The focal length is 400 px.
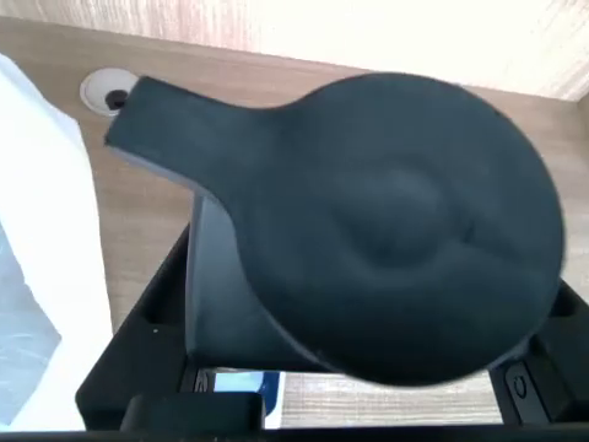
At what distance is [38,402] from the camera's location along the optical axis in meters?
0.28

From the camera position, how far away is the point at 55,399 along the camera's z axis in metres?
0.28

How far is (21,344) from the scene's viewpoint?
0.30 metres

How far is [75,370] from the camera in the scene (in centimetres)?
28.6

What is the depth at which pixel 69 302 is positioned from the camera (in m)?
0.28

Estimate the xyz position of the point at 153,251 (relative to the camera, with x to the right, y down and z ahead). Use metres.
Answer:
(-0.124, 0.026, 0.354)

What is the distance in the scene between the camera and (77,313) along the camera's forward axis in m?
0.28

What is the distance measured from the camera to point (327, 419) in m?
0.32

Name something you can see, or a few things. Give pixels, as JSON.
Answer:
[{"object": "box", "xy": [379, 221]}]

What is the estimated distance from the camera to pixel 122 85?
1.324 feet
